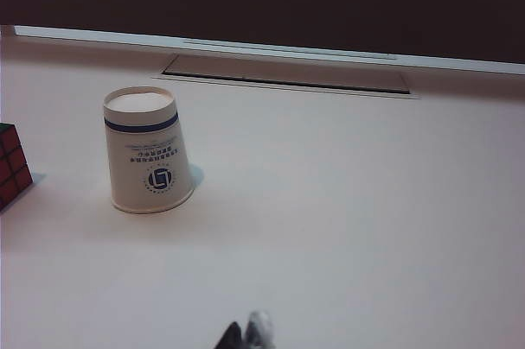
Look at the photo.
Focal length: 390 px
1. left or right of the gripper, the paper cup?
Pretty sure it's left.
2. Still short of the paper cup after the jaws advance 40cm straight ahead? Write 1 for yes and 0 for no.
0
